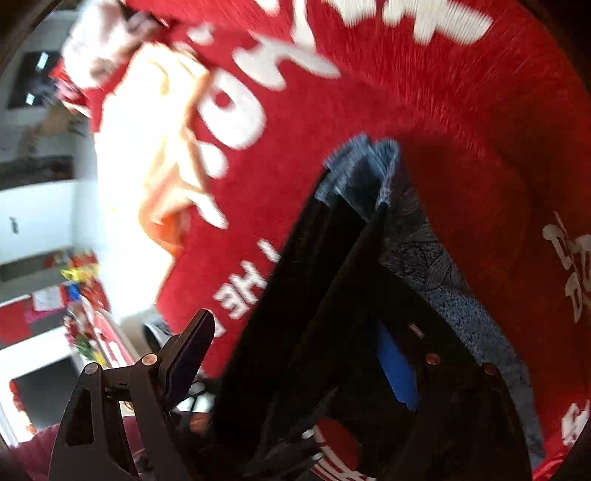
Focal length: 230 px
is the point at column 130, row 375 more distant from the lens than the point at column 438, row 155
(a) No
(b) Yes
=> a
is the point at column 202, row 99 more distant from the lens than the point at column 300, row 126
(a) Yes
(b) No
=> a
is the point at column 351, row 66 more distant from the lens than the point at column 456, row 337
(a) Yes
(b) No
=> a
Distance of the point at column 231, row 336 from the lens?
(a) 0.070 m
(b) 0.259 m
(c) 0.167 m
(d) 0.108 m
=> b
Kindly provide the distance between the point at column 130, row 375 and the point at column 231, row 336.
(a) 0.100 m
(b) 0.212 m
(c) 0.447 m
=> b
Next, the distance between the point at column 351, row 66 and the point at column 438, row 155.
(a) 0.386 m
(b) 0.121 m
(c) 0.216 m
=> b
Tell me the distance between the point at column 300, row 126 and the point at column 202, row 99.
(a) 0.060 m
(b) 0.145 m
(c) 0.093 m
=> b
